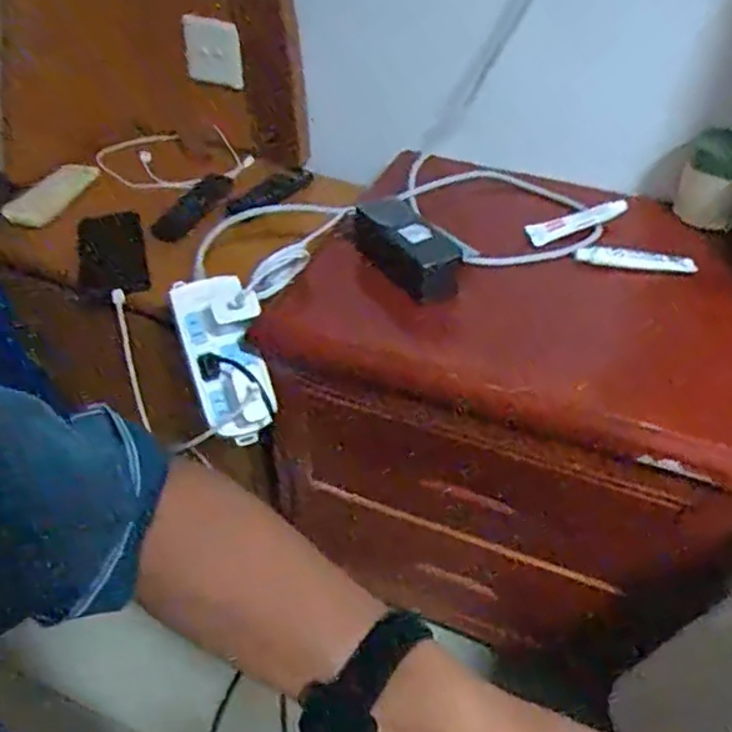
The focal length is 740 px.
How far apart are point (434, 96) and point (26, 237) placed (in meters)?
0.901

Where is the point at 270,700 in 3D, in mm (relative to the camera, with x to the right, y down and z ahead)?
(-111, 388, 861)

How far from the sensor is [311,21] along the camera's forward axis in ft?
3.821

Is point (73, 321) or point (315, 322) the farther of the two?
point (73, 321)

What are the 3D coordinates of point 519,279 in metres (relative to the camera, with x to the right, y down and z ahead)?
(0.167, -0.095, 0.811)

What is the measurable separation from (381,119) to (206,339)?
967 mm

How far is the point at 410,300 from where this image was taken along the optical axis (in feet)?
2.548

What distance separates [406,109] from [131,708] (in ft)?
4.006

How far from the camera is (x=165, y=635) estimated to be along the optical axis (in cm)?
77.0

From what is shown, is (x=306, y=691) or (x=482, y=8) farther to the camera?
(x=482, y=8)

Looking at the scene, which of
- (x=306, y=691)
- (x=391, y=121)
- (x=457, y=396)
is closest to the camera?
(x=306, y=691)

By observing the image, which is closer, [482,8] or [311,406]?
[311,406]

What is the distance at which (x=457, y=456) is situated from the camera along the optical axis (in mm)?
816

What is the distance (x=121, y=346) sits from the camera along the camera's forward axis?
890 mm

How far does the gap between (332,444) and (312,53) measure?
811 millimetres

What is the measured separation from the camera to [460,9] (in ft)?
3.940

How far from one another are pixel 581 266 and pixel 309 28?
65.6 cm

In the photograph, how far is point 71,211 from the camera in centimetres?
91.2

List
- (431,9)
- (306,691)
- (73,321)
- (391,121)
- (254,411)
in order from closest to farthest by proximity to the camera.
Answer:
1. (306,691)
2. (254,411)
3. (73,321)
4. (431,9)
5. (391,121)

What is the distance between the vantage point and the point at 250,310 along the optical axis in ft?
2.452

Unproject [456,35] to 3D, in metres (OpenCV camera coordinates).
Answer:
(0.157, -0.573, 1.287)

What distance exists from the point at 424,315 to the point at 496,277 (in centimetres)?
9.3

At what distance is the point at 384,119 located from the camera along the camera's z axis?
5.164ft
